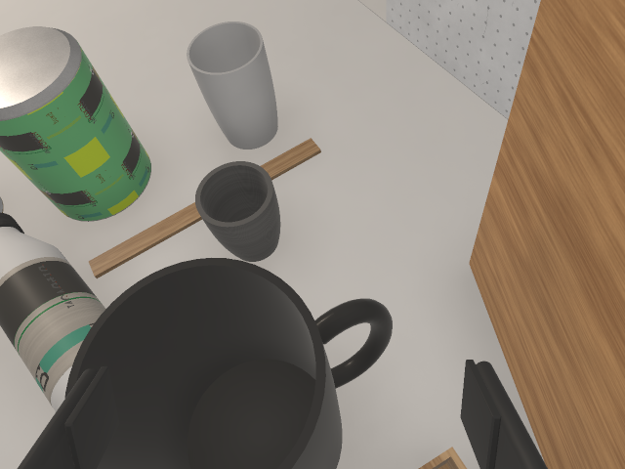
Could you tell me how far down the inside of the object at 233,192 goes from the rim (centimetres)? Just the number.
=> 5
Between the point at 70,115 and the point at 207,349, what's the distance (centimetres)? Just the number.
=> 15
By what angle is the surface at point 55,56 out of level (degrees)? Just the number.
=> 0
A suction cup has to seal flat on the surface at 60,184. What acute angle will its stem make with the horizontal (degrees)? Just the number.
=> 0
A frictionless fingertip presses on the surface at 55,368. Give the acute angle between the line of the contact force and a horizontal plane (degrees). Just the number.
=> 70
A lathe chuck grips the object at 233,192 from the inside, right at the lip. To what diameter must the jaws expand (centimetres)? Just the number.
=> 4
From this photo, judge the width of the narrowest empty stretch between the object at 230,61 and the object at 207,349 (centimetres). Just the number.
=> 15
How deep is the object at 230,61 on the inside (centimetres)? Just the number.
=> 7
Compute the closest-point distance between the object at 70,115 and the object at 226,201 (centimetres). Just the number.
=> 7
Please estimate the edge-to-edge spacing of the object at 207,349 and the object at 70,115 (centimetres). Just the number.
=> 14
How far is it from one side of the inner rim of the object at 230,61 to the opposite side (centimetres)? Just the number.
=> 5
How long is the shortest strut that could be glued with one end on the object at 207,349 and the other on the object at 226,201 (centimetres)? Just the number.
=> 5
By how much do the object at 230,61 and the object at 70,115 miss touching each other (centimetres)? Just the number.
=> 5
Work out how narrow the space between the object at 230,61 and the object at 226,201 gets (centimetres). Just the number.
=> 5
